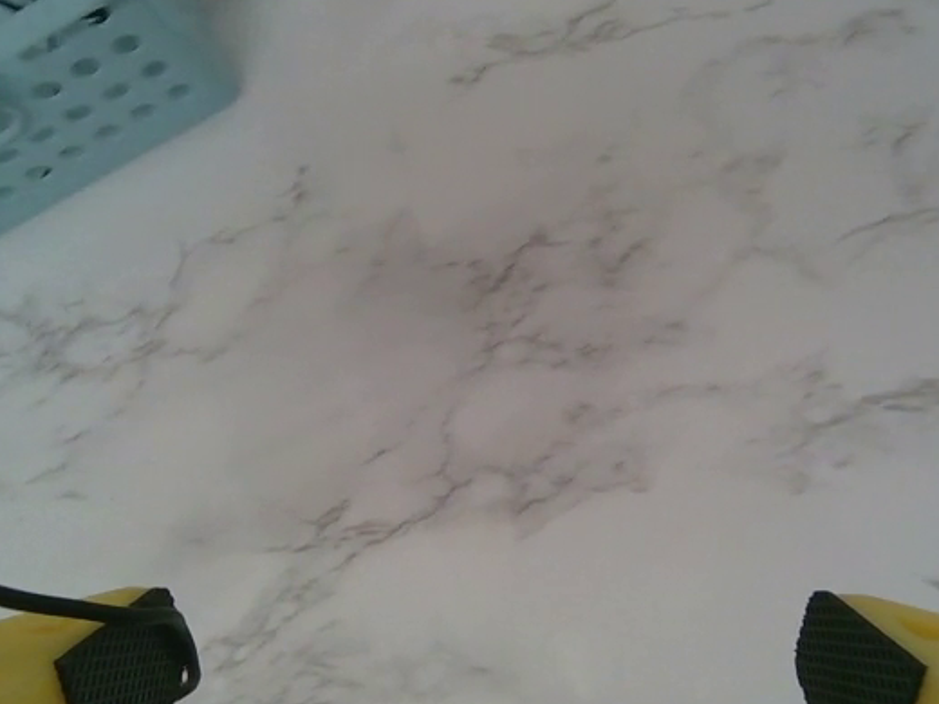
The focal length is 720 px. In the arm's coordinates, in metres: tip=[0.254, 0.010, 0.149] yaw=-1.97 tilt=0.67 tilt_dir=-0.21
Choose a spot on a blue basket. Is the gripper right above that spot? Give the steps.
Blue basket: at (35, 100)
Going straight down, the gripper lands at: (557, 553)
Offset right in the picture ≈ -0.152 m
Offset up in the picture ≈ 0.137 m
Picture right, in the arm's axes = (cos(yaw), sin(yaw)) = (cos(-1.97), sin(-1.97)) = (-0.389, -0.921)
Picture up, in the arm's axes = (-sin(yaw), cos(yaw)) = (0.921, -0.389)
Move = offset right × picture right + offset up × picture up = -0.152 × (-0.389, -0.921) + 0.137 × (0.921, -0.389) = (0.185, 0.087) m
Target = tip + move = (0.254, 0.010) + (0.185, 0.087) = (0.439, 0.097) m
Length of the move = √(0.185² + 0.087²) = 0.204 m
Lined up (within 0.02 m)? 0.204 ≥ 0.02, so no
